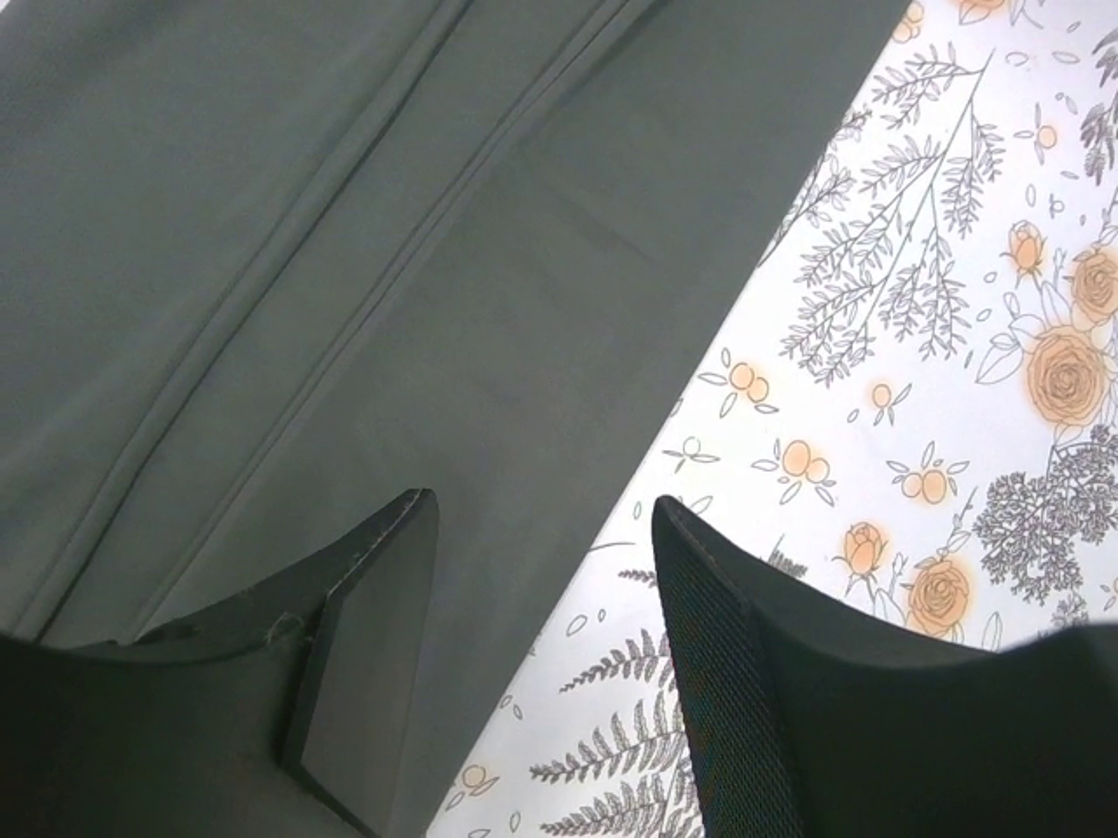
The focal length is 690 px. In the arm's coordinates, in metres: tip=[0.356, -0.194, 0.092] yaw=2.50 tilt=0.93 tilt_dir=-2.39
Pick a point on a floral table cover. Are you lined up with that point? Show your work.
Floral table cover: pixel (895, 418)
Spot straight below the gripper: (487, 488)
Offset right in the picture: about 0.154 m
Offset up in the picture: about 0.026 m
Picture right, in the arm's axes = (cos(yaw), sin(yaw)) = (cos(2.50), sin(2.50)) = (-0.801, 0.598)
Picture up, in the arm's axes = (-sin(yaw), cos(yaw)) = (-0.598, -0.801)
Move = offset right * picture right + offset up * picture up = 0.154 * (-0.801, 0.598) + 0.026 * (-0.598, -0.801) = (-0.139, 0.071) m
New position = tip + move = (0.356, -0.194) + (-0.139, 0.071) = (0.217, -0.123) m
Distance to move = sqrt((-0.139)^2 + 0.071^2) = 0.156 m
Lined up (within 0.02 m)? 0.156 >= 0.02, so no
